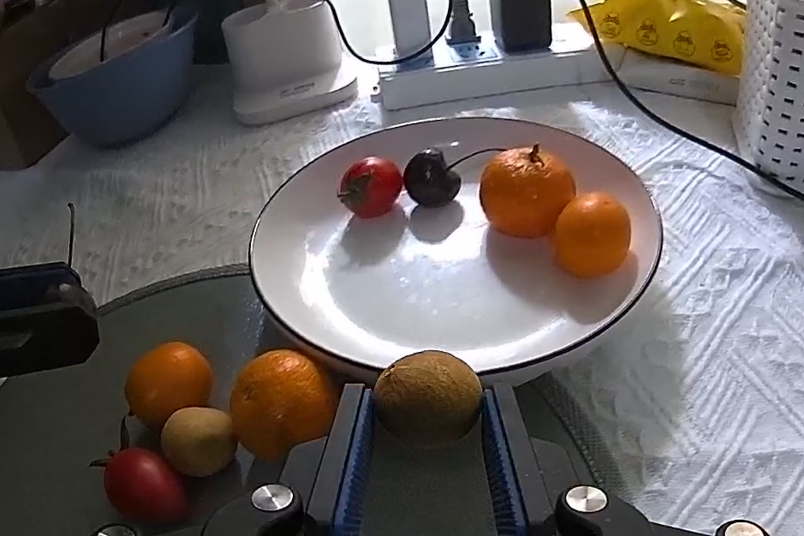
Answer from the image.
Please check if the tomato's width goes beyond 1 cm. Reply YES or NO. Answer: YES.
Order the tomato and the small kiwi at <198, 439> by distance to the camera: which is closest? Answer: The small kiwi.
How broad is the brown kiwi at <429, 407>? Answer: 2.5 cm.
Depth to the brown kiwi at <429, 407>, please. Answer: 11.1 cm.
